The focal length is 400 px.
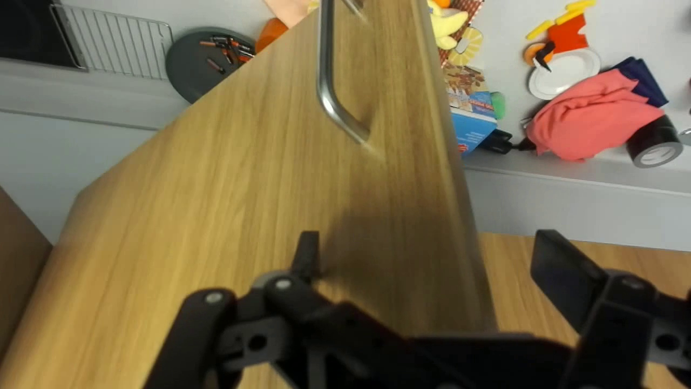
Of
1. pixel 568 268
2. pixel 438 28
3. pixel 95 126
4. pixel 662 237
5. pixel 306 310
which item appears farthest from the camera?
pixel 662 237

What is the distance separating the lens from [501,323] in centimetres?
48.8

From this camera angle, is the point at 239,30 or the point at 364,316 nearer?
the point at 364,316

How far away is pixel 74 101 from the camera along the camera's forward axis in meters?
0.876

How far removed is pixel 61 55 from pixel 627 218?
1470 millimetres

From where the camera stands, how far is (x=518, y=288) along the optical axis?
0.522 metres

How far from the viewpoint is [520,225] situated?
1.040 metres

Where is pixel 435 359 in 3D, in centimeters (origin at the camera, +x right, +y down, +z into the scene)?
(1.8, 3.3, 8.0)

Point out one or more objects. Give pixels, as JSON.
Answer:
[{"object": "wooden cabinet door", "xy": [259, 178]}, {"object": "silver bar handle", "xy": [329, 75]}]

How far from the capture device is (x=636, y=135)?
1.056 metres

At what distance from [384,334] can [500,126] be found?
108.6 cm

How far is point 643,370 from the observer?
0.077 m

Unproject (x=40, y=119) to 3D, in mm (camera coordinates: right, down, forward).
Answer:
(-652, -161, 845)

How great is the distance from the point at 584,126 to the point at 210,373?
1.137 metres

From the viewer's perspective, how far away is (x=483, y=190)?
42.27 inches

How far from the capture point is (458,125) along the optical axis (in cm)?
82.6

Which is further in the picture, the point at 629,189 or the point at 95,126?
the point at 629,189

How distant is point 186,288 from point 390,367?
164 mm
